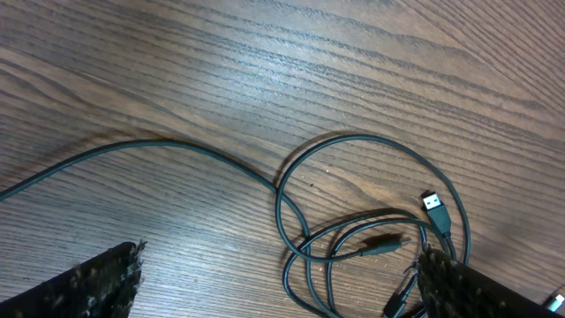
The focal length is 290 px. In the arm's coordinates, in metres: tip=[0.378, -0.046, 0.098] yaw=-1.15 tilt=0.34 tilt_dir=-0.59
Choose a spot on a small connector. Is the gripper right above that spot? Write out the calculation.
Small connector: pixel (434, 208)
Where the gripper would land: (237, 168)
Gap right in the picture ≈ 0.168 m
Gap up in the picture ≈ -0.048 m
Picture right, in the arm's axes = (cos(yaw), sin(yaw)) = (cos(-1.15), sin(-1.15)) = (0.408, -0.913)
Picture up, in the arm's axes = (-sin(yaw), cos(yaw)) = (0.913, 0.408)
Move = gap right · picture right + gap up · picture up = 0.168 · (0.408, -0.913) + (-0.048) · (0.913, 0.408) = (0.025, -0.173) m
Target = tip + move = (0.378, -0.046) + (0.025, -0.173) = (0.403, -0.219) m
Distance to move = √(0.025² + (-0.173)²) = 0.175 m
Lined up (within 0.02 m)? 0.175 ≥ 0.02, so no
